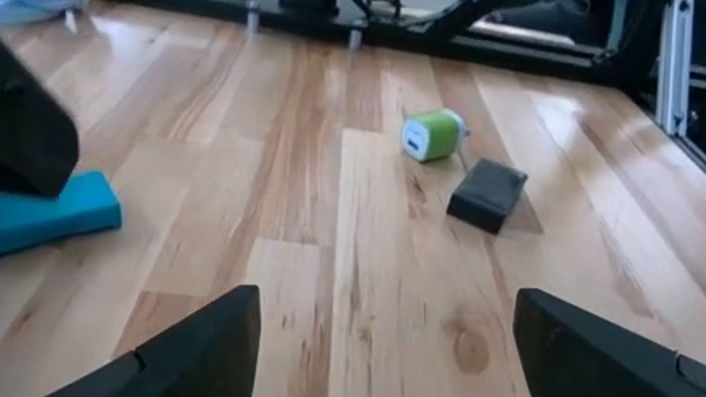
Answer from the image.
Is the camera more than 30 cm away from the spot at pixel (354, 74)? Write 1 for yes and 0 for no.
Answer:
1
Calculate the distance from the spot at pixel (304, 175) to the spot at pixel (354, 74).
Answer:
19.1 cm
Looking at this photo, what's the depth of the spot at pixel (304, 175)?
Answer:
33.9 cm
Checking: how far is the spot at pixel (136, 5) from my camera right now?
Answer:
55.5 cm
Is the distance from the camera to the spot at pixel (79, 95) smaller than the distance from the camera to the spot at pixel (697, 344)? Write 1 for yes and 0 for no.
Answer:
0
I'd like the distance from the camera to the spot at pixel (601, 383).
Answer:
7.6 cm
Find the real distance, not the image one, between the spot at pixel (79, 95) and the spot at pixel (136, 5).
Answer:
22.4 cm
